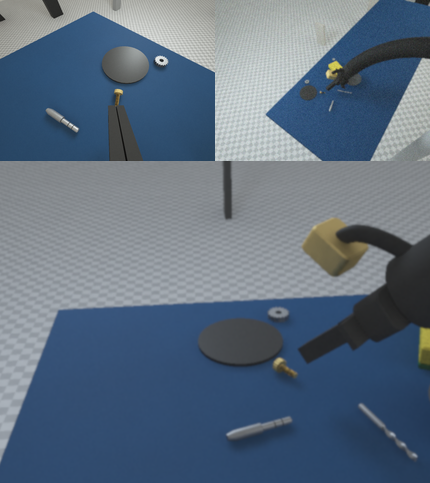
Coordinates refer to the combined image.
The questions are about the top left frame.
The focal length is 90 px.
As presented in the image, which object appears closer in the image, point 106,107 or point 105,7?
point 106,107

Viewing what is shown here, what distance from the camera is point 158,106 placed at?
0.14m

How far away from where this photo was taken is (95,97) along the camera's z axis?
14.9cm

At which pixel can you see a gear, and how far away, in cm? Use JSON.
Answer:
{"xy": [162, 60], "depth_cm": 17.5}

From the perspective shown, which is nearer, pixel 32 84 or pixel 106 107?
pixel 106 107

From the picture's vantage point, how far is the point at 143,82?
159mm

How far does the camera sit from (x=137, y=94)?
148mm

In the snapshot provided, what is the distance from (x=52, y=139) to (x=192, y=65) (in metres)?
0.28

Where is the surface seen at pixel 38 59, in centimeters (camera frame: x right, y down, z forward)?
(-15.8, -5.0, 19.9)

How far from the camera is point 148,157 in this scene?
0.359ft

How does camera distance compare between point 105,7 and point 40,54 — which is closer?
point 40,54

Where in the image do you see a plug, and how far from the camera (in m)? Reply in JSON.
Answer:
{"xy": [61, 119], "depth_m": 0.128}

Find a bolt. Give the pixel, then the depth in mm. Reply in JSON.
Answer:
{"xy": [118, 94], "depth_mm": 140}

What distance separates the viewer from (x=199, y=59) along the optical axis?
47.65 inches

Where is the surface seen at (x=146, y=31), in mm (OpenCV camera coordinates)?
(699, -886, 1563)

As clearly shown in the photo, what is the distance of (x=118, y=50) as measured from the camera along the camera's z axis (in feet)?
0.64

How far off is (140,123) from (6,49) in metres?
2.35

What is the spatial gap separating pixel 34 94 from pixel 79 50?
12.6 centimetres

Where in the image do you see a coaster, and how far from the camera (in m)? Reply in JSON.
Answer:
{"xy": [125, 64], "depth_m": 0.174}

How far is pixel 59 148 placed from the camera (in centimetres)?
11.8

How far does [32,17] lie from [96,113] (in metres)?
2.92
